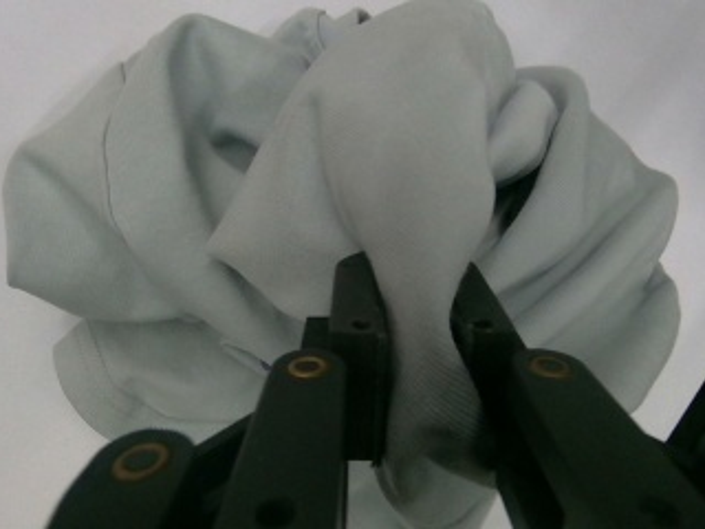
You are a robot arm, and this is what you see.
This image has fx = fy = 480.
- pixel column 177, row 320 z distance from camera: 18.1 centimeters
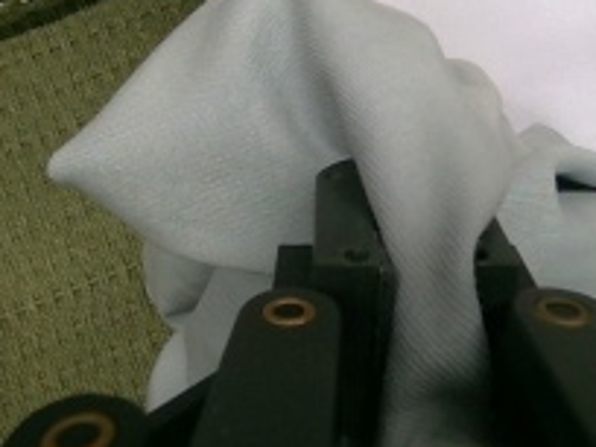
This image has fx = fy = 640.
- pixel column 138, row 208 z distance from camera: 12.7 centimeters
